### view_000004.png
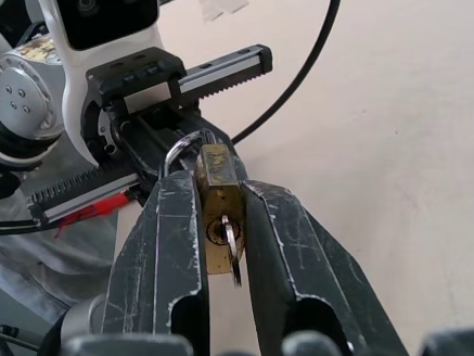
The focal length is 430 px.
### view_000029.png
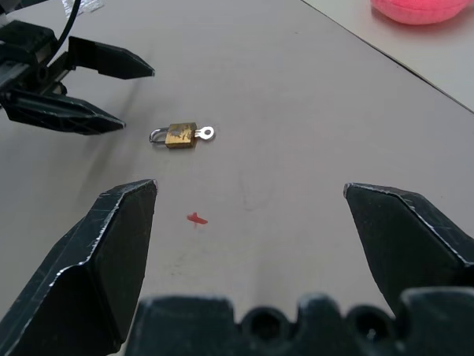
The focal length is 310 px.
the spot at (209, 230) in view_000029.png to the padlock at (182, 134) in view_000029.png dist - 3.7 inches.
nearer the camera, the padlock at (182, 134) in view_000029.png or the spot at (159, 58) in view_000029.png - The padlock at (182, 134) in view_000029.png.
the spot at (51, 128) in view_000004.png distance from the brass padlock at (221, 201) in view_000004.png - 8.6 inches.
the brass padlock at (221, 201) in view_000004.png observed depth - 3.7 inches.
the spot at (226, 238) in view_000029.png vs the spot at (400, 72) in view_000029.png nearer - The spot at (226, 238) in view_000029.png.
